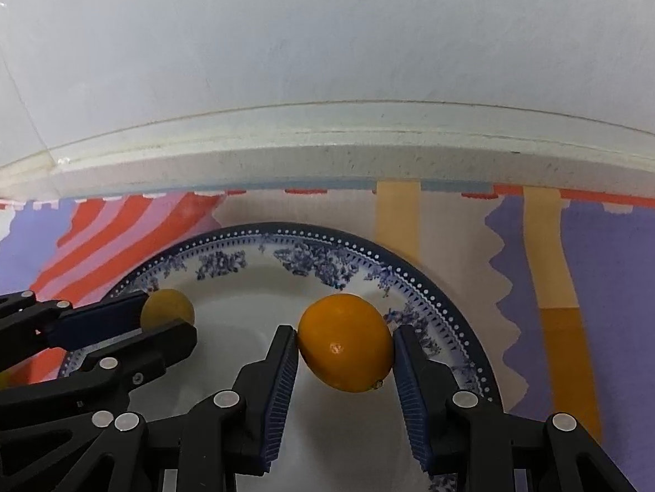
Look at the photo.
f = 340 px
- breadth of the orange (centimetres): 3.1
- the orange distance to camera (centimetres): 10.7
- the striped cloth camera range (centimetres): 14.1
